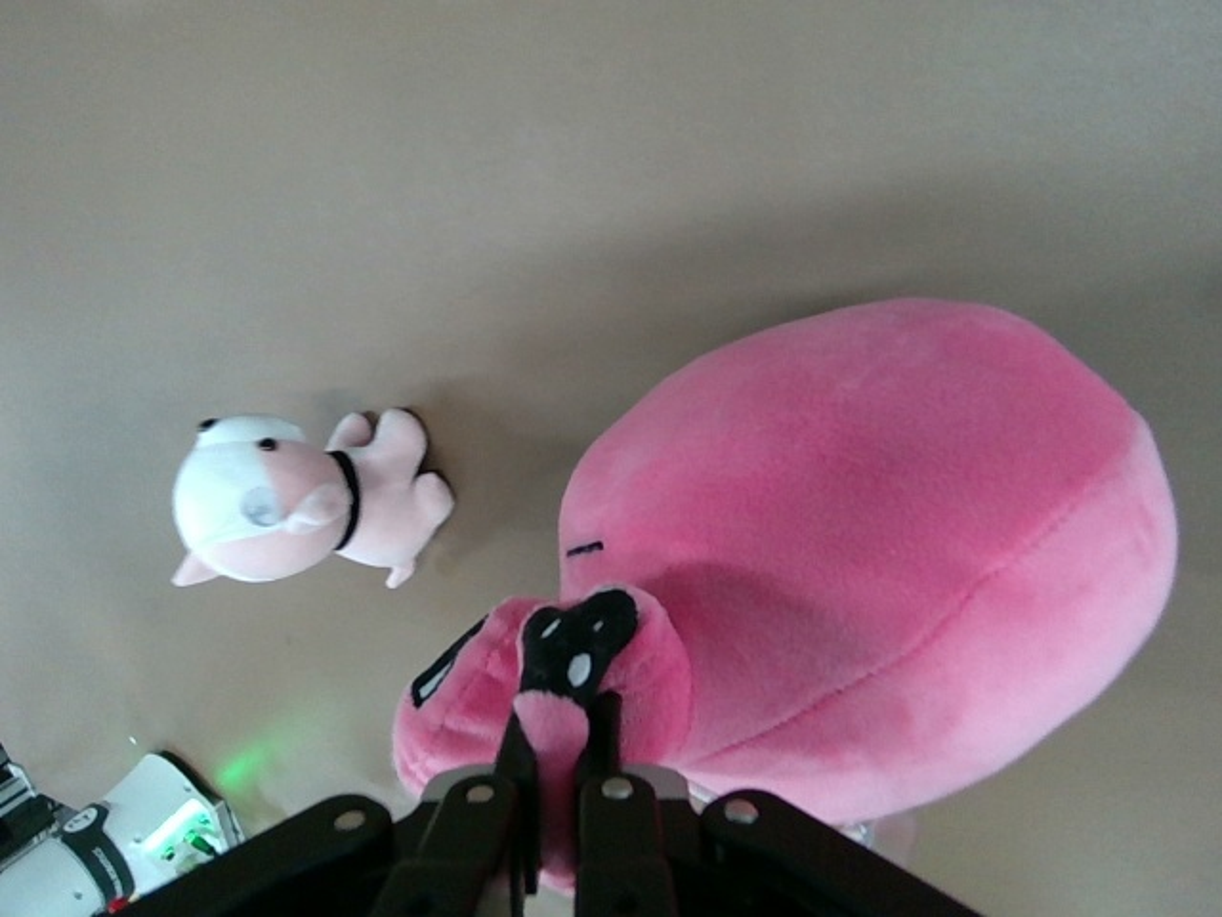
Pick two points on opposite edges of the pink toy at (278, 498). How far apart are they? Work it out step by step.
Actual size ≈ 18.9 cm
Endpoints: (174, 498), (451, 498)
Size in the image = 451 - 174 = 277 px
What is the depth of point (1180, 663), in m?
0.385
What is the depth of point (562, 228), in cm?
45.7
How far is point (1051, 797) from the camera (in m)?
0.449
